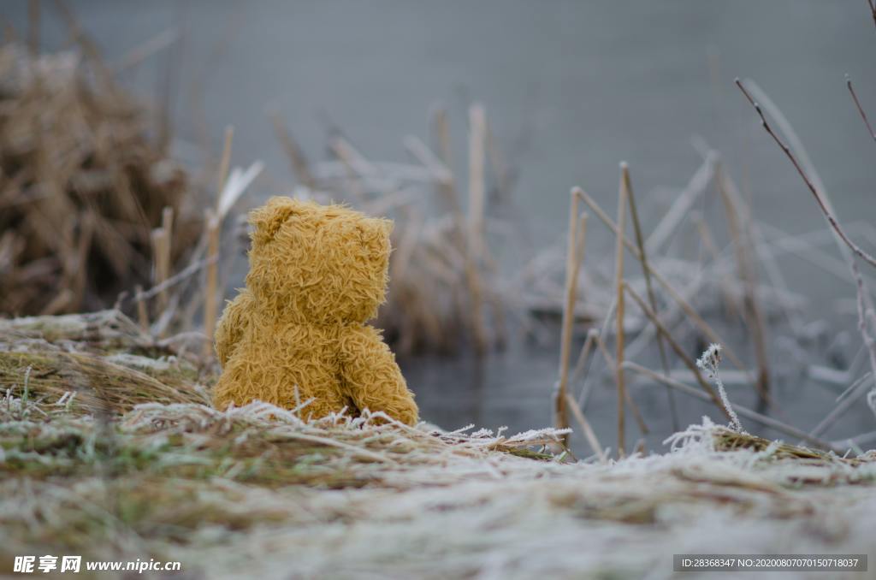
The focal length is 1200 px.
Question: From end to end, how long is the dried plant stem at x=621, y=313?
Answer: 290 millimetres

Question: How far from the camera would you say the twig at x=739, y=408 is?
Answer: 1174 millimetres

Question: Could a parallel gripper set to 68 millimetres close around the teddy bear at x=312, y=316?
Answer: no

